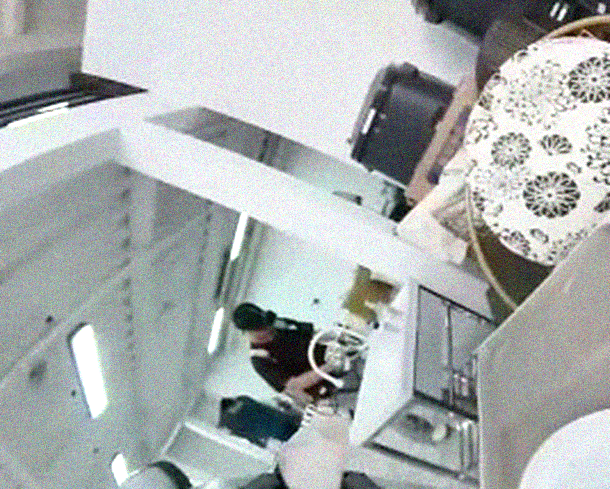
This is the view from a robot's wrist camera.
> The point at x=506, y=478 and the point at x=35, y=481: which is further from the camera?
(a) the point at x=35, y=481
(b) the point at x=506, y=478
(a)
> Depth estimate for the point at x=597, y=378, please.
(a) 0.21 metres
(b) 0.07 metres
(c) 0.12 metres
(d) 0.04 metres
(a)
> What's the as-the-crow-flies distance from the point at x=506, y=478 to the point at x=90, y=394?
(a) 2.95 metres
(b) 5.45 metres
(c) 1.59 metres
(a)
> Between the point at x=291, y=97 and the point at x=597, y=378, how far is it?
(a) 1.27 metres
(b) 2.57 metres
(b)
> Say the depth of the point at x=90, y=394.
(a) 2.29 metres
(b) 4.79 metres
(a)
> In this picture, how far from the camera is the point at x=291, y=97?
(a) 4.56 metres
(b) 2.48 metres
(b)
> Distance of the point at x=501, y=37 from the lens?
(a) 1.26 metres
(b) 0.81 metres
(a)
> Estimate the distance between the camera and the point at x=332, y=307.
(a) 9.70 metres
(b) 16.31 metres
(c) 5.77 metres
(c)
